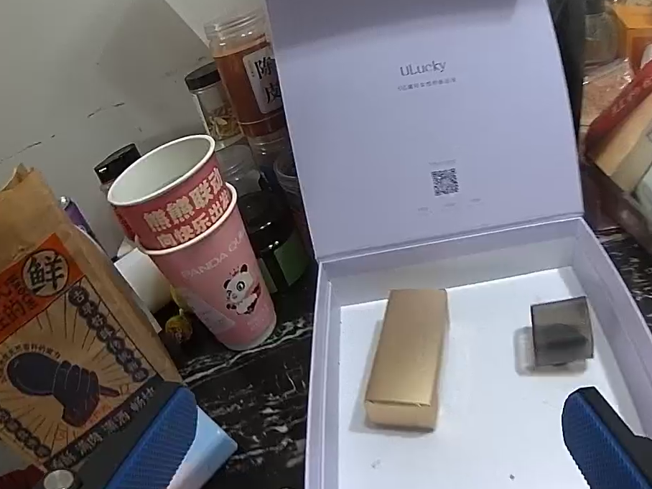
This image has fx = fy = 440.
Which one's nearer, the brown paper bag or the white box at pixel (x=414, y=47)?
the brown paper bag
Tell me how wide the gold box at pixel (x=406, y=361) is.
around 4.5 centimeters
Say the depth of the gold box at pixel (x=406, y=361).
around 29.0 centimeters
